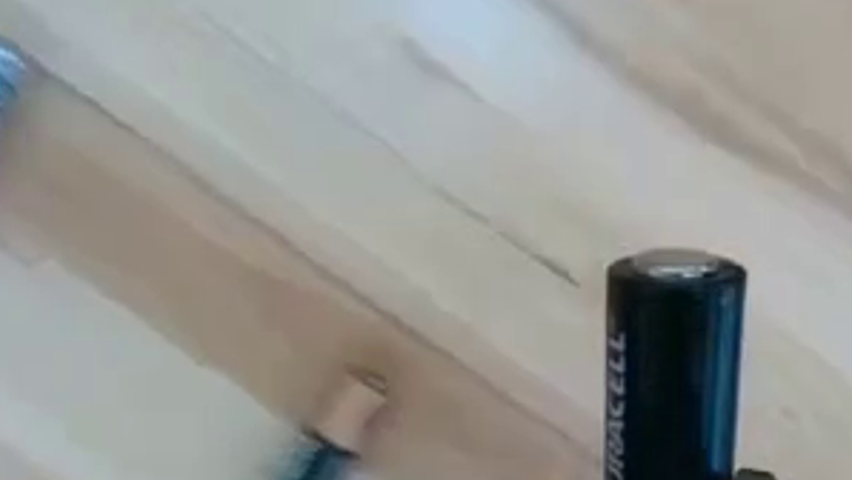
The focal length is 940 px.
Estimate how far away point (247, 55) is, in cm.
20.6
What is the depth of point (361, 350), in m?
0.217
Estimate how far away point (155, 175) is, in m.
0.209
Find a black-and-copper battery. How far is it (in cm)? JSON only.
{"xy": [673, 287], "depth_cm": 8.9}
